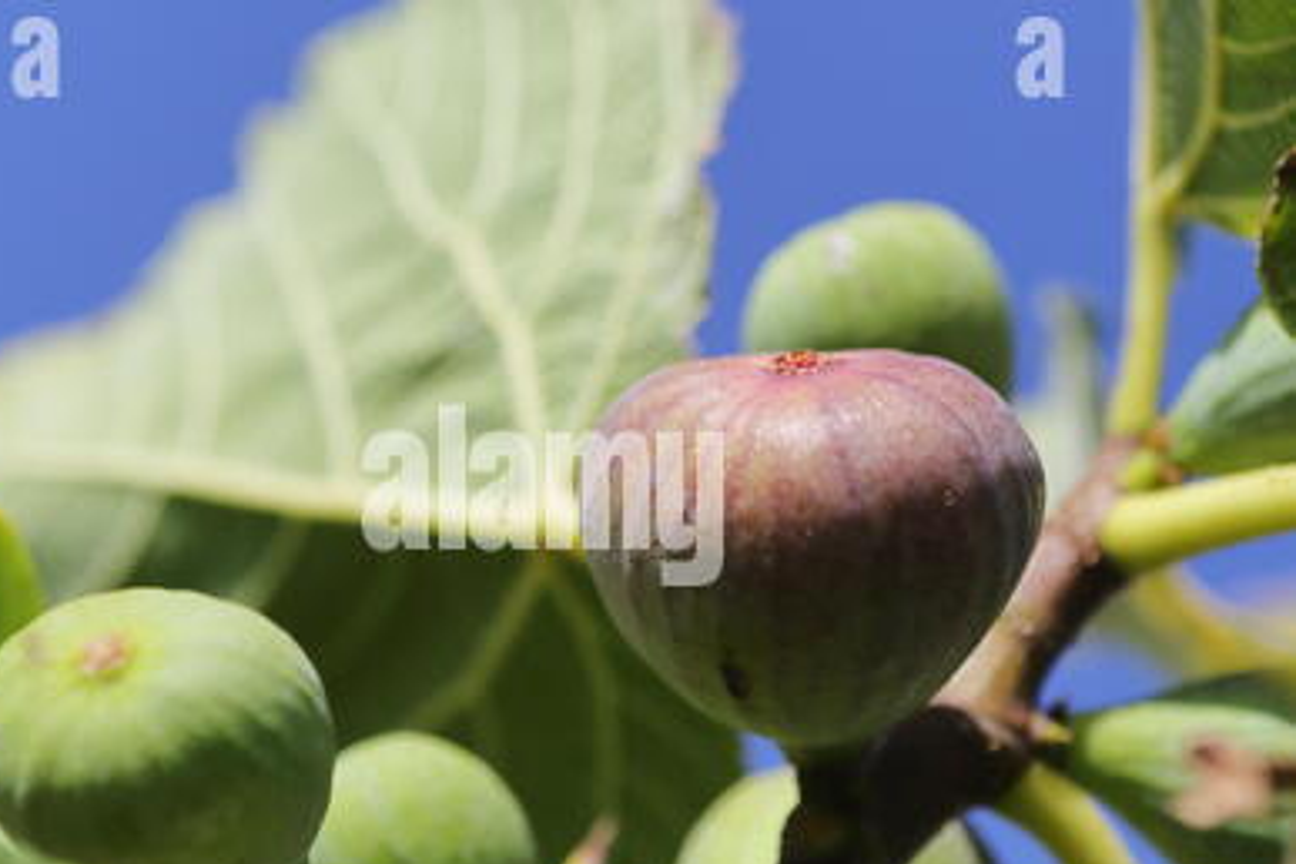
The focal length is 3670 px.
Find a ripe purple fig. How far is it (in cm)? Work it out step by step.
Pixel: (812, 534)
Endpoints: (587, 554), (1039, 510)
Size in pixels = √((1039 - 587)² + (554 - 510)²) = 454 px
Physical size ≈ 4.5 cm
Distance = focal length × physical size / size in pixels = 3670 × 4.5 / 454 = 36.4 cm
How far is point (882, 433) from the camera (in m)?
0.36
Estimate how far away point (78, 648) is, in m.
0.36
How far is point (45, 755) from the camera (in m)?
0.36
